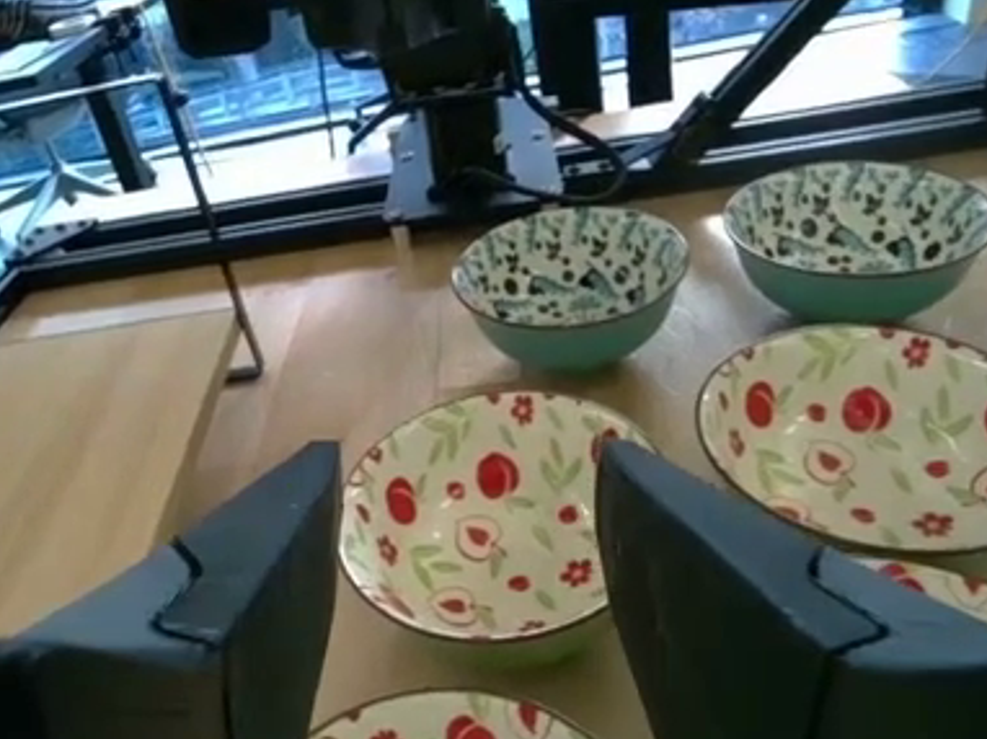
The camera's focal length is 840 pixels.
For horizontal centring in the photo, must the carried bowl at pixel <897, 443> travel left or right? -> left
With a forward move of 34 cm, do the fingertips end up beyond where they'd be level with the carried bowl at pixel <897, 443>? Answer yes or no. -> yes
